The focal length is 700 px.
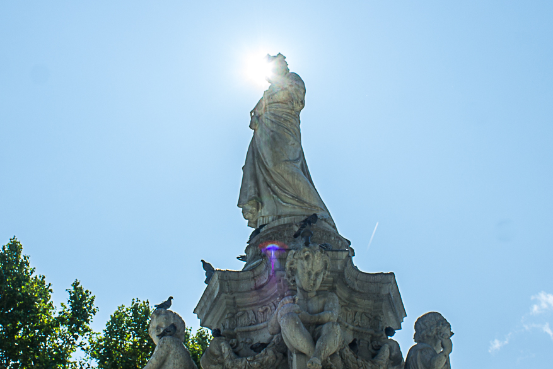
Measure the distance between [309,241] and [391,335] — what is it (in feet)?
4.74

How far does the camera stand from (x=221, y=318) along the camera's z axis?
741 centimetres

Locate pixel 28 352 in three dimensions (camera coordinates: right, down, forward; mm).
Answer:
(-5610, 3798, 15844)

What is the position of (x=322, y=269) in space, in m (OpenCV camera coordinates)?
(0.43, 0.80, 6.61)

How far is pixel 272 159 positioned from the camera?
28.9 ft

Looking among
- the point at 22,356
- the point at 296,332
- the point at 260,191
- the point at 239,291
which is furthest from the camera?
the point at 22,356

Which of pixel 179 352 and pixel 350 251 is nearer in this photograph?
pixel 179 352

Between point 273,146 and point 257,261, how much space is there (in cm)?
200

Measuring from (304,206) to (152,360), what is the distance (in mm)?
2714

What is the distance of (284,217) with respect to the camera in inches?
327

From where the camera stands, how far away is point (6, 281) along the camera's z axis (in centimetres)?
1693

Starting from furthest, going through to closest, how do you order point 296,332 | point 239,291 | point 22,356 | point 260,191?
point 22,356
point 260,191
point 239,291
point 296,332

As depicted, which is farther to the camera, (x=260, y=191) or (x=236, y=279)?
(x=260, y=191)

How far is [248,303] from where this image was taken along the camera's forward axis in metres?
7.29

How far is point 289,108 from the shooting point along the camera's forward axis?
942 cm

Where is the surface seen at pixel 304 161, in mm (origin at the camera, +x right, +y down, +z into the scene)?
(376, -308, 9275)

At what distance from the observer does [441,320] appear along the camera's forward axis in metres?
7.07

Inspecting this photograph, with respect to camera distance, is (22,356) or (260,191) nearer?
(260,191)

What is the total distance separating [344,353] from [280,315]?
74 cm

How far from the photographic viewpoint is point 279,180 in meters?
8.68

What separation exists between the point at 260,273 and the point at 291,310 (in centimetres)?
119

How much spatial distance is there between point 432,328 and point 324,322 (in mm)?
1336

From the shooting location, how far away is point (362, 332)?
7.22 meters
